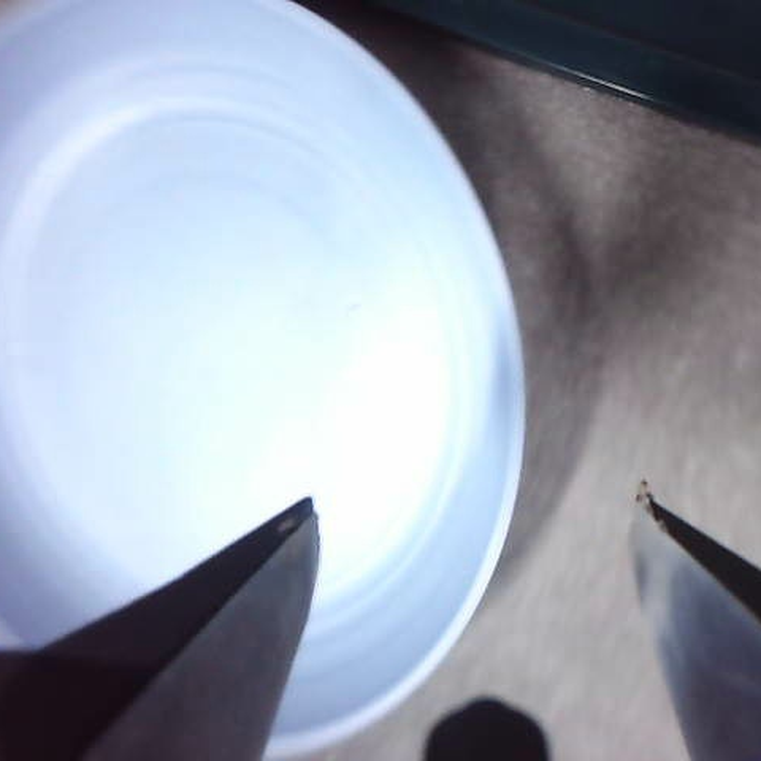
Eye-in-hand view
Going 4.1 centimeters along the direction the fingers point: short of the plate at pixel (235, 302) still?
A) Yes
B) No
-> A
In this wrist-cam shot, is the plate at pixel (235, 302) right of the fingers?
A) No
B) Yes
-> A
The plate at pixel (235, 302): how far above or below the gripper axis, as the wrist camera sees it?
-> up by 2 centimeters
